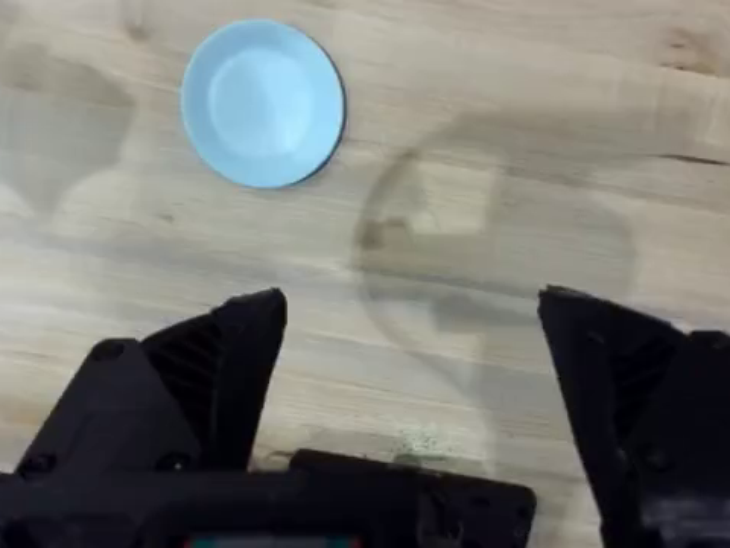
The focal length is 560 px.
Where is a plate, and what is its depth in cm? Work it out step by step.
Location: (262, 104)
Opposite edges: (180, 103), (345, 103)
Apparent size = 345 - 180 = 165 px
Real size: about 11.8 cm
Distance from the camera = focal length * real size / apparent size = 560 * 11.8 / 165 = 40.0 cm
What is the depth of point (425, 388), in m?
0.44
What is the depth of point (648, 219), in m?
0.41
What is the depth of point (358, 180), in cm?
40.8
